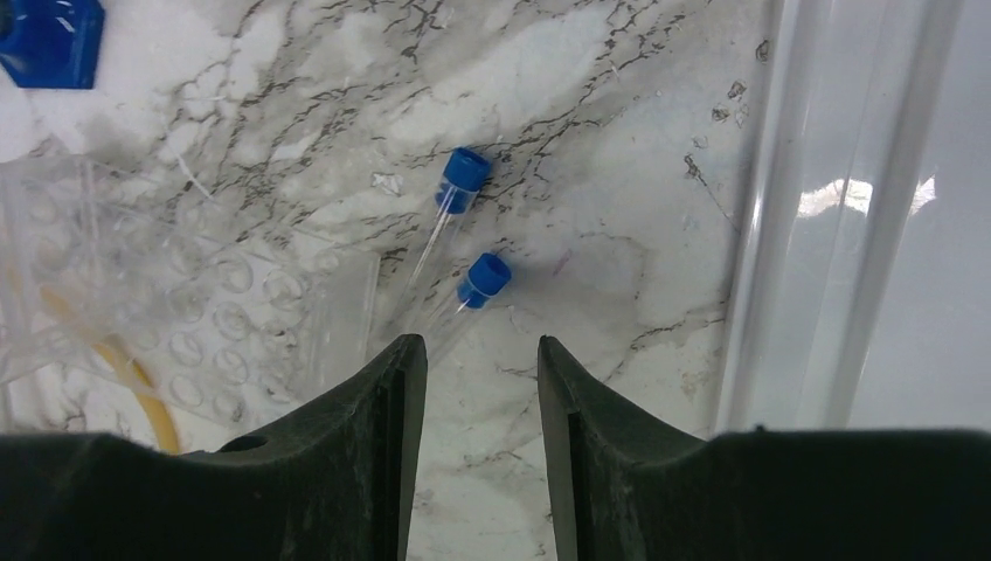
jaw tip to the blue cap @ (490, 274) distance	0.028 m
